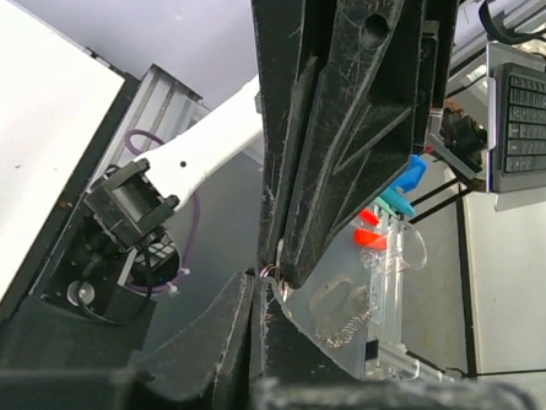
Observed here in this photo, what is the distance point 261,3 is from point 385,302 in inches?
30.96

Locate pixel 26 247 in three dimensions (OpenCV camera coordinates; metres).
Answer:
(-0.274, 0.047, 0.530)

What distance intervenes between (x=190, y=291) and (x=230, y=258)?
0.088 metres

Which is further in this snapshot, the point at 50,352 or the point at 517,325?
the point at 517,325

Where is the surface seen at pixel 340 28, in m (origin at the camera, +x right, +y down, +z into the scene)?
(0.020, -0.052, 0.145)

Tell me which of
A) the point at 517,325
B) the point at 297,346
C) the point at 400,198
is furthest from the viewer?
the point at 517,325

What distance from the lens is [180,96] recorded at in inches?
30.34

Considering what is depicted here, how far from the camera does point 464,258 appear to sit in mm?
2726

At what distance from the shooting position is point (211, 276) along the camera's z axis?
26.29 inches

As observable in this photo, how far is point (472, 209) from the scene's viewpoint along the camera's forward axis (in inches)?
113.86

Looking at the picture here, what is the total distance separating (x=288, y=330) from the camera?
96 millimetres

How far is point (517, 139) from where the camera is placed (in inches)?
22.48

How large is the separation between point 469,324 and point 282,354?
2667 mm

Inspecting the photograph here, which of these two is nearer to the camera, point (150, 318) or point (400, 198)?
point (150, 318)

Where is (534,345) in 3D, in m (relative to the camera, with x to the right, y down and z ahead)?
(1.201, 0.645, 2.174)

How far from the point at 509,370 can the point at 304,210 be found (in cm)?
246.3

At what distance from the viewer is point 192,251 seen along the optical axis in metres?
0.665

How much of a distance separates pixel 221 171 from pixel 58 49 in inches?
11.16

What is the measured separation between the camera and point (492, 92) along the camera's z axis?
55.0 centimetres

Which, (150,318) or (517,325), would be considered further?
(517,325)

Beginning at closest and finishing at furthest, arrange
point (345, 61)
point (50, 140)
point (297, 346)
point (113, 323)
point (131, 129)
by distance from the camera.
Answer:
point (297, 346) → point (345, 61) → point (113, 323) → point (50, 140) → point (131, 129)

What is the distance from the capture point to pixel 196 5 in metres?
0.665

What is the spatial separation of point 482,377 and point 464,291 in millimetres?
477
